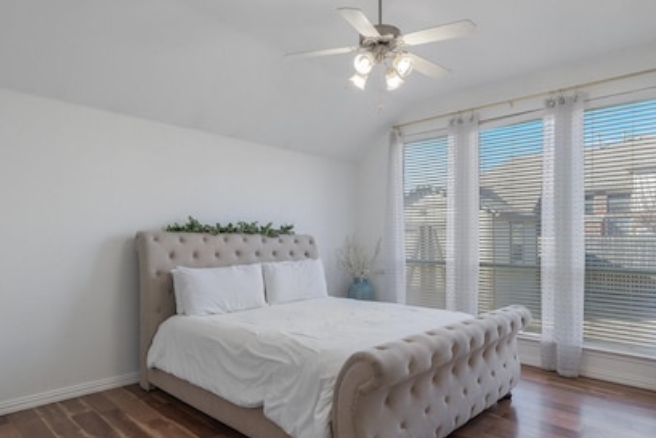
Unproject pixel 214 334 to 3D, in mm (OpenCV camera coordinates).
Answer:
(-778, 798, 2727)

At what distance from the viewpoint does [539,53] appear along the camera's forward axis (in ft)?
11.9

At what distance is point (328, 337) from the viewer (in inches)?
93.7

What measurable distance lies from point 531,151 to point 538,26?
1229 mm

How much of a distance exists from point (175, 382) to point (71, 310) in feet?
3.37

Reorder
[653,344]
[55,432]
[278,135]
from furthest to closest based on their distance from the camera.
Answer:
[278,135], [653,344], [55,432]

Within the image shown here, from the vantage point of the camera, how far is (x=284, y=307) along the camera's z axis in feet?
11.7

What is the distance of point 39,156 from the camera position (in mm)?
3086

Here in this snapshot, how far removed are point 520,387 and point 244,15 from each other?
3.63 metres

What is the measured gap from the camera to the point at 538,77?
397 centimetres

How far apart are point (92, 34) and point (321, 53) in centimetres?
166

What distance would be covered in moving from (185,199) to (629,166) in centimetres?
397

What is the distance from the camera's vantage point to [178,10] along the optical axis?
2899 millimetres

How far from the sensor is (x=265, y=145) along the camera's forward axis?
4608 mm

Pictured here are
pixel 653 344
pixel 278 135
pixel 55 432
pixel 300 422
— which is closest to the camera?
pixel 300 422

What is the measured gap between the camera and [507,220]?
4.17m

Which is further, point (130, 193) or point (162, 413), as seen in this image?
point (130, 193)

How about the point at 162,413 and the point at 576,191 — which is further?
the point at 576,191

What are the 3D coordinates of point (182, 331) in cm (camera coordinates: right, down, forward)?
(-109, 85, 298)

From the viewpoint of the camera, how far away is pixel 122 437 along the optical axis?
2.49m

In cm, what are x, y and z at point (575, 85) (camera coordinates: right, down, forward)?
(224, -119, 375)

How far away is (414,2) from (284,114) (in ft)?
6.09

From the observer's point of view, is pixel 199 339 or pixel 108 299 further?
pixel 108 299
